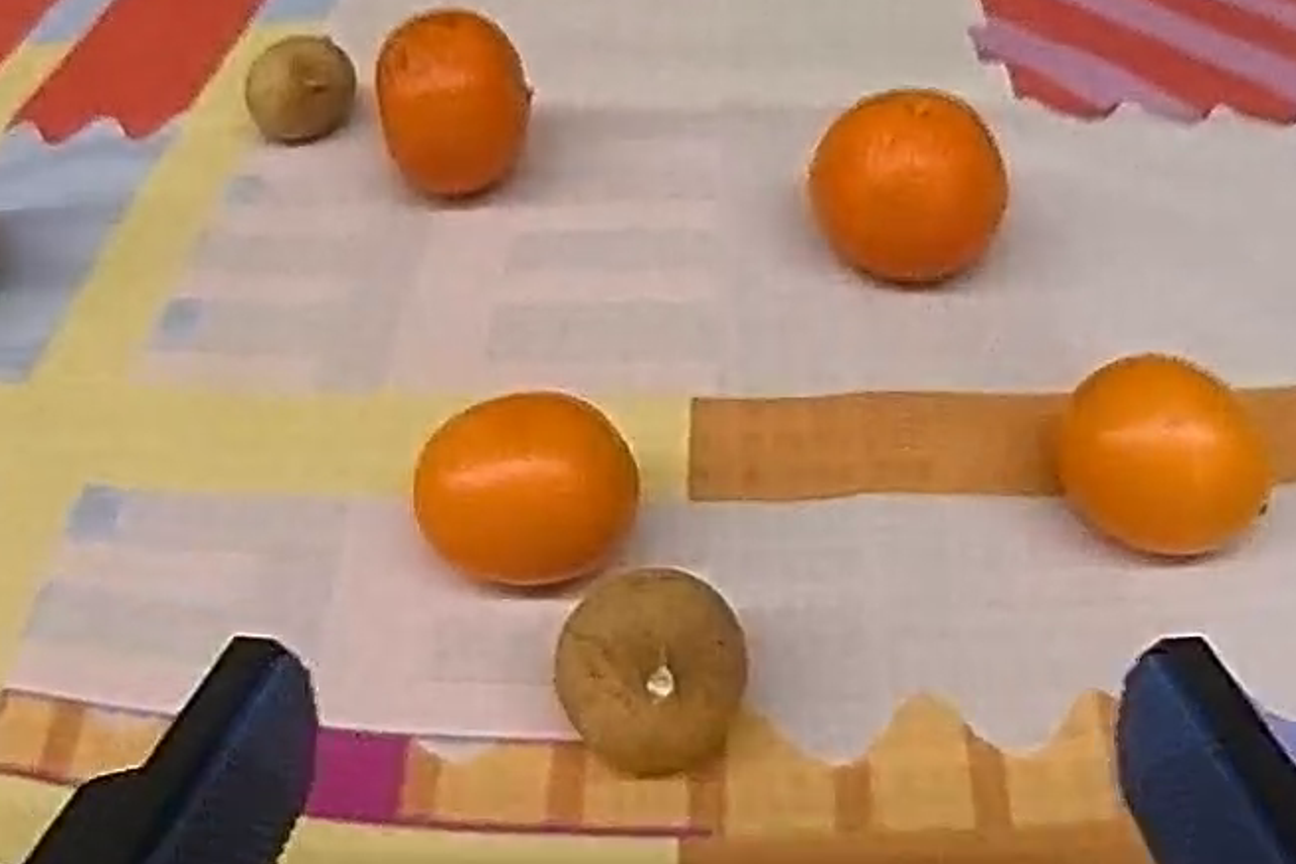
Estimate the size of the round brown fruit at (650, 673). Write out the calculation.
Physical size ≈ 2.9 cm
Opposite edges: (650, 570), (650, 776)
Apparent size = 776 − 570 = 206 px
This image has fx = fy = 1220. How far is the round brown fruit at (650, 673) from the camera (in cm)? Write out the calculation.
Depth = focal length × physical size ÷ apparent size = 1220 × 2.9 ÷ 206 = 17.2 cm
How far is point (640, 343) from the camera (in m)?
0.235
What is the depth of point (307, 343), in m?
0.235
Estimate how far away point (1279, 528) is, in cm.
19.8
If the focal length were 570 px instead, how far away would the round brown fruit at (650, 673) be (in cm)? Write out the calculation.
Depth = focal length × physical size ÷ apparent size = 570 × 2.9 ÷ 206 = 8.0 cm
